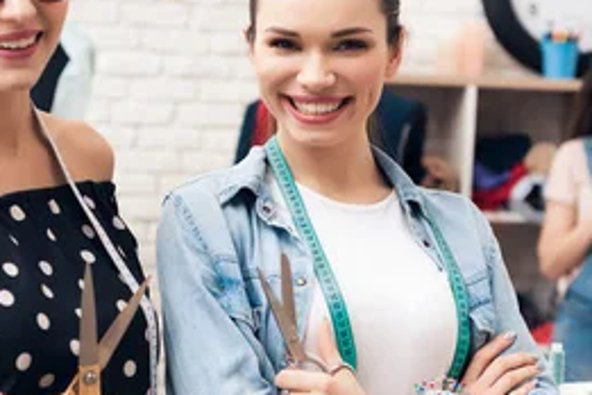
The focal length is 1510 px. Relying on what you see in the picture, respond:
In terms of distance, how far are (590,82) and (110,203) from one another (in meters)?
3.08

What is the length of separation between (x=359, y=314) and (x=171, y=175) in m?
3.54

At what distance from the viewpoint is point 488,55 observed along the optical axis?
216 inches

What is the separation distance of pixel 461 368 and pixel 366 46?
41cm

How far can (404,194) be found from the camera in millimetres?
1957

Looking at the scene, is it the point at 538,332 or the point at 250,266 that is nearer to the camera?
the point at 250,266

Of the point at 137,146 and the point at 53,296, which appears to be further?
the point at 137,146

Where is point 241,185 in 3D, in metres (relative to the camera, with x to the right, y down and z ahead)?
(-0.07, -0.02, 1.86)

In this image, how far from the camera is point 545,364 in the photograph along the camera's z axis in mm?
2078

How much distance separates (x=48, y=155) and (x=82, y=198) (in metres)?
0.06

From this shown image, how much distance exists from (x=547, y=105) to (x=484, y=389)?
3864 millimetres

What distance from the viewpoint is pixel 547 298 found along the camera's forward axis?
541 cm

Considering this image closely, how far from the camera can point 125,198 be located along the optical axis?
17.3 feet

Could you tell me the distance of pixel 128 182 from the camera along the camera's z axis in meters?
5.25

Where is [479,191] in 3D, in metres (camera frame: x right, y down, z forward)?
(0.63, -0.02, 5.24)

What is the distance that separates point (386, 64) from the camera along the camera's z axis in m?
1.89

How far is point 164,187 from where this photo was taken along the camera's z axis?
530cm

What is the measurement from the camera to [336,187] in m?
1.93

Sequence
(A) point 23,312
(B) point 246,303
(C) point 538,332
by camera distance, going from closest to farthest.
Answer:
1. (A) point 23,312
2. (B) point 246,303
3. (C) point 538,332

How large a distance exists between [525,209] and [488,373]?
334 cm

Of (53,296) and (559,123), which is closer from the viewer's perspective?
(53,296)

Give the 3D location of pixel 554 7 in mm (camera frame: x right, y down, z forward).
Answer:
(925, -677, 5461)

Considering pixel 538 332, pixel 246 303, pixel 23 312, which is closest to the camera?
pixel 23 312
